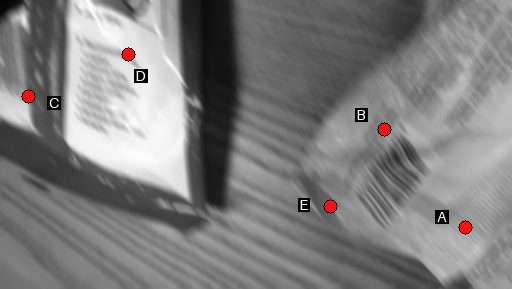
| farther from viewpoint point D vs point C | Point C |
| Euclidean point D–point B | 9.8 cm |
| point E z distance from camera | 14.7 cm |
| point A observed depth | 11.5 cm |
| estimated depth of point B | 12.9 cm |
